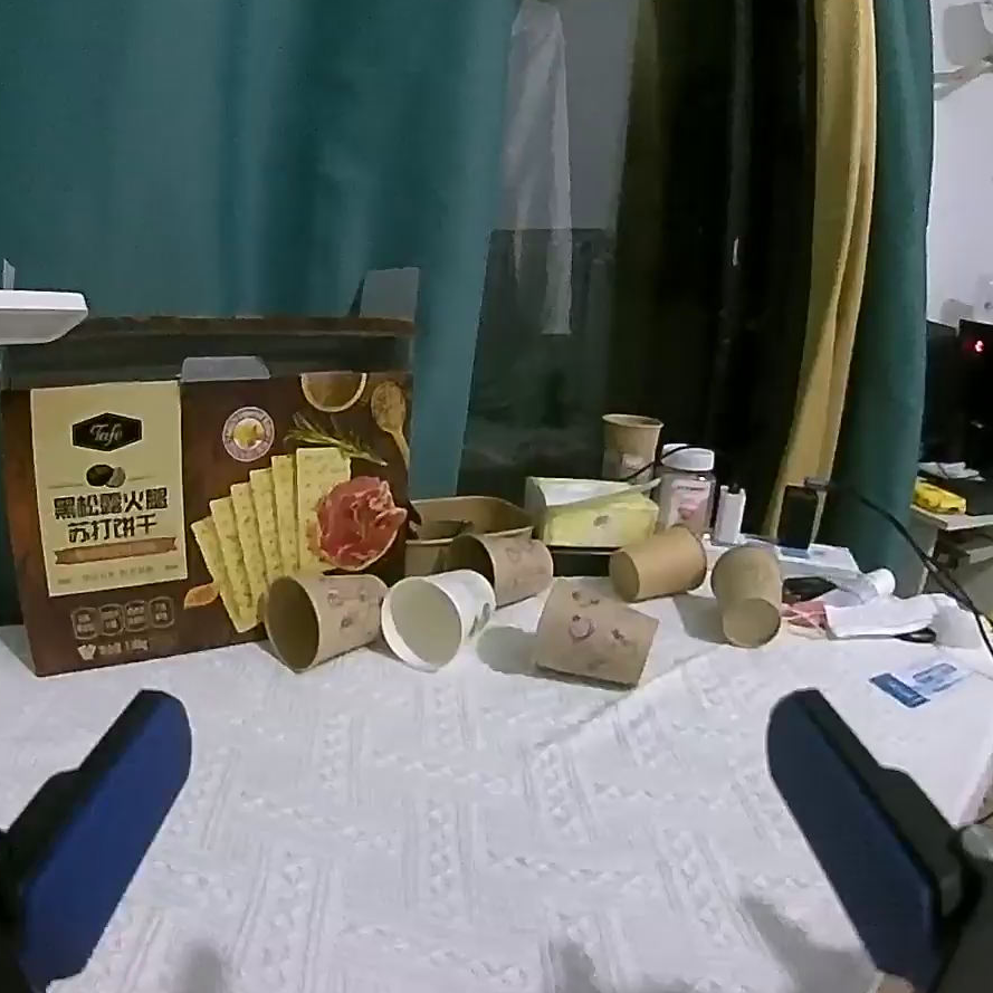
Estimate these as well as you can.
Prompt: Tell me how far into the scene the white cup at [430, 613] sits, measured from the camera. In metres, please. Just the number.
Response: 0.53

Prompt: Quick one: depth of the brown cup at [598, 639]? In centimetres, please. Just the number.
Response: 50

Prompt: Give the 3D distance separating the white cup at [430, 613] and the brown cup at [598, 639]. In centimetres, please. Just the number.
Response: 13

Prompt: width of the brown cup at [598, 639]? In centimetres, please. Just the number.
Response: 9

